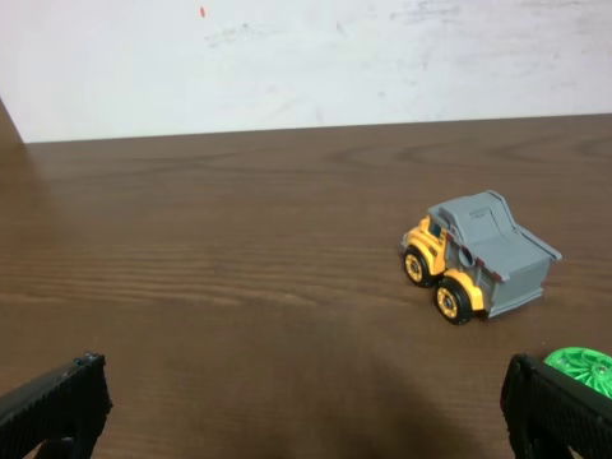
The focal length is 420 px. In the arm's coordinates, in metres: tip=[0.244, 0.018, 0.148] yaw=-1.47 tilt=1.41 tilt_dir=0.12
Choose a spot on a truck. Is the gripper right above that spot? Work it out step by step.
Truck: at (476, 256)
Going straight down, the gripper lands: below the picture
Error right in the picture ≈ 0.108 m
Error up in the picture ≈ 0.149 m
Picture right, in the arm's axes = (cos(yaw), sin(yaw)) = (cos(-1.47), sin(-1.47)) = (0.101, -0.995)
Picture up, in the arm's axes = (-sin(yaw), cos(yaw)) = (0.995, 0.101)
Move = error right · picture right + error up · picture up = 0.108 · (0.101, -0.995) + 0.149 · (0.995, 0.101) = (0.159, -0.092) m
Target = tip + move = (0.244, 0.018) + (0.159, -0.092) = (0.403, -0.074) m
Distance to move = √(0.159² + (-0.092)²) = 0.184 m
Lined up (within 0.02 m)? 0.184 ≥ 0.02, so no
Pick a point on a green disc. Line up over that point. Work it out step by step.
Green disc: at (592, 367)
Going straight down, the gripper lands: below the picture
Error right in the picture ≈ 0.156 m
Error up in the picture ≈ 0.086 m
Picture right, in the arm's axes = (cos(yaw), sin(yaw)) = (cos(-1.47), sin(-1.47)) = (0.101, -0.995)
Picture up, in the arm's axes = (-sin(yaw), cos(yaw)) = (0.995, 0.101)
Move = error right · picture right + error up · picture up = 0.156 · (0.101, -0.995) + 0.086 · (0.995, 0.101) = (0.101, -0.147) m
Target = tip + move = (0.244, 0.018) + (0.101, -0.147) = (0.345, -0.129) m
Distance to move = √(0.101² + (-0.147)²) = 0.178 m
Lined up before moving (within 0.02 m)? 0.178 ≥ 0.02, so no
